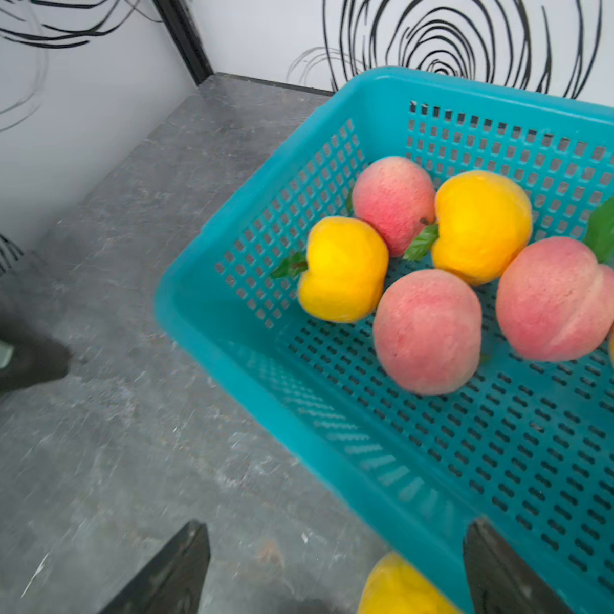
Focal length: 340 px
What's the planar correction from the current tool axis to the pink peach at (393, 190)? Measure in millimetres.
36 millimetres right, 44 millimetres up

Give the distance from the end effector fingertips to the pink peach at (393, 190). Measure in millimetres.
218 millimetres

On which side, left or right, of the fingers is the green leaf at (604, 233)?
right

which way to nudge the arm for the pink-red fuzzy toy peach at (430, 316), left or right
right

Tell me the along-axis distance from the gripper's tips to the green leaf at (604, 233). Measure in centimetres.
14.1 centimetres

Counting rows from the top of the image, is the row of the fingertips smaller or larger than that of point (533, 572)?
smaller

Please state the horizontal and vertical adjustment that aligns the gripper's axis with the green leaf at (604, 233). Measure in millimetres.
154 millimetres right, 32 millimetres up

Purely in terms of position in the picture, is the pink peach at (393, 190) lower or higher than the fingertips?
higher

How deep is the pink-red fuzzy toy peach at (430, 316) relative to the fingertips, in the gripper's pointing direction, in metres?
0.127 metres

